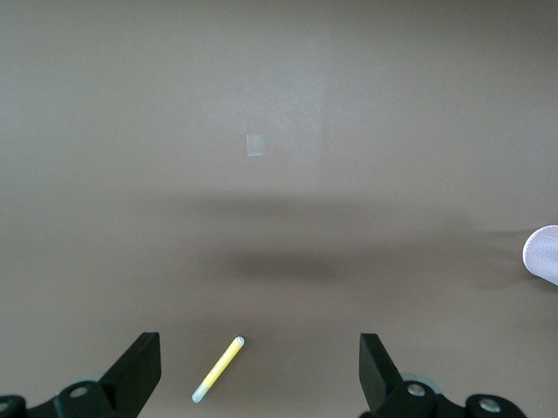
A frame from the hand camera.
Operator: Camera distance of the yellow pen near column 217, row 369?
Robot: 52.5 cm
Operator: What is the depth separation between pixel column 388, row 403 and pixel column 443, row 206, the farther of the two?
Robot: 38.7 cm
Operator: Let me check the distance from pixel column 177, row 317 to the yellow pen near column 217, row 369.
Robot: 10.3 cm
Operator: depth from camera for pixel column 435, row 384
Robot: 54.0 cm
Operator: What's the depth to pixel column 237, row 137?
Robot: 46.8 cm
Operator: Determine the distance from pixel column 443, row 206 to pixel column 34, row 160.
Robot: 58.9 cm
